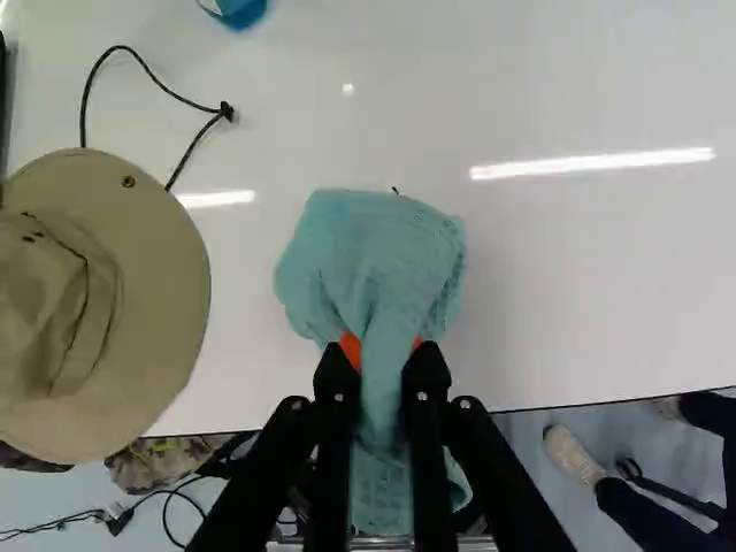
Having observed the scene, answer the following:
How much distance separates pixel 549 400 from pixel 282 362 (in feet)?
0.810

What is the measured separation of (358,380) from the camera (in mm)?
118

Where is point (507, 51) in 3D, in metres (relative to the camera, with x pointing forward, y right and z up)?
(0.275, 0.133, 0.240)

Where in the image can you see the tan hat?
(52, 317)

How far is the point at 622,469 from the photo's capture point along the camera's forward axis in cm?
91.8

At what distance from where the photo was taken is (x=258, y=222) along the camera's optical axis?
278mm

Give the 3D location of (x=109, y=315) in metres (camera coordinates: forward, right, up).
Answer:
(0.252, -0.249, -0.027)

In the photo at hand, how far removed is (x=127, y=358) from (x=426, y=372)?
0.927 ft

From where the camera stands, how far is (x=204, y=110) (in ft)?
0.891

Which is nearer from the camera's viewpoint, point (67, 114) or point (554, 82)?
point (554, 82)

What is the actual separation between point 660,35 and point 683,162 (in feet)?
0.465

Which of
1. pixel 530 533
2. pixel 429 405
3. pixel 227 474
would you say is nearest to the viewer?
pixel 530 533

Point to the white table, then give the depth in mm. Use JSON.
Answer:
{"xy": [598, 275], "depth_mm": 255}

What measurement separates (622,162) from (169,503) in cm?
165.2

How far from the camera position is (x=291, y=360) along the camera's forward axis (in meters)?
0.259

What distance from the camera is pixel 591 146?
26.4 cm

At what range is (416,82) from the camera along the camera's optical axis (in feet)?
0.913

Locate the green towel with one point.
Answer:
[368,259]

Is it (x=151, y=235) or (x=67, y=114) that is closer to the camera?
(x=151, y=235)

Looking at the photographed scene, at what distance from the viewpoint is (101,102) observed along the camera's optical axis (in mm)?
299
